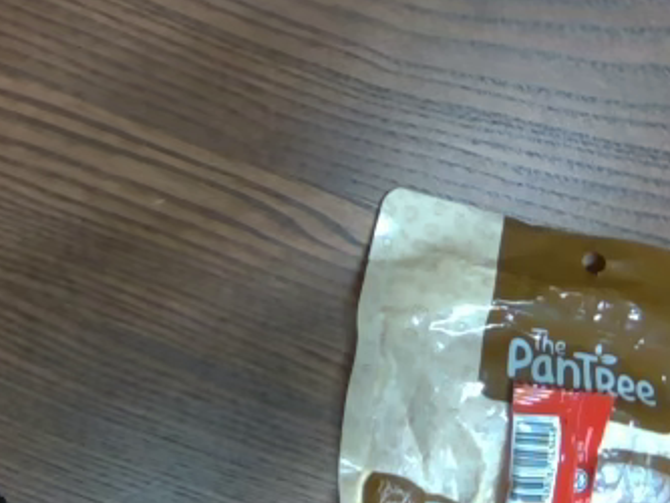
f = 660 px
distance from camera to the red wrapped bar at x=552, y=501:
20.9 cm.
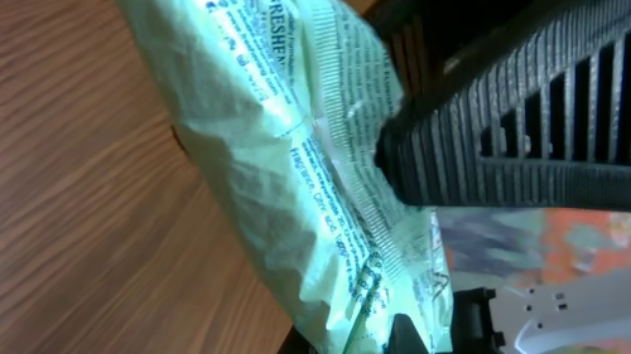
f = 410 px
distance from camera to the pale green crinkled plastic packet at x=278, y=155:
6.6 cm.
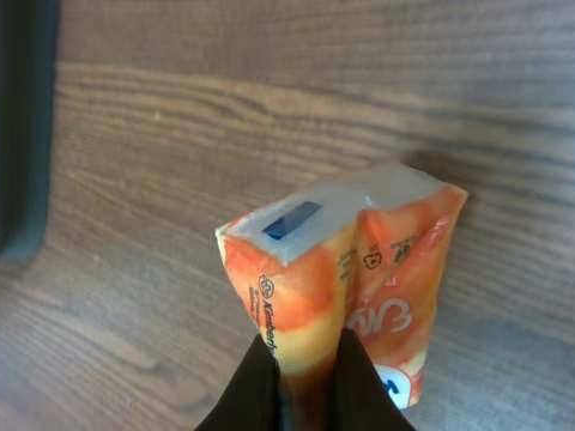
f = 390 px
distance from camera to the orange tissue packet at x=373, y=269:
8.8 cm.
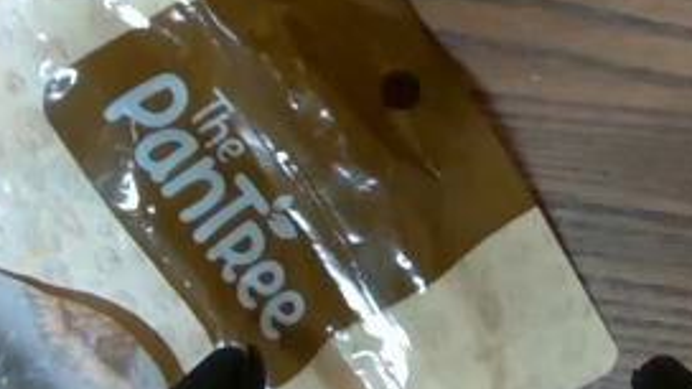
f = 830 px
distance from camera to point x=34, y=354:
17.6 cm.
